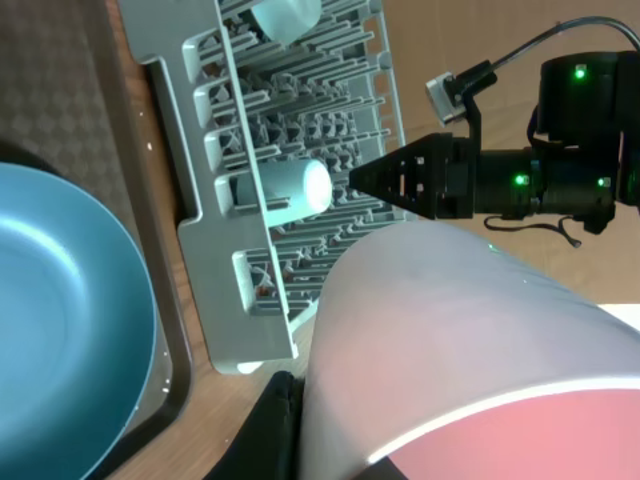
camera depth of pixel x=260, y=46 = 49.0 cm
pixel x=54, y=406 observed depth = 28.9 cm
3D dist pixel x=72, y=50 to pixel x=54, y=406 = 27.1 cm
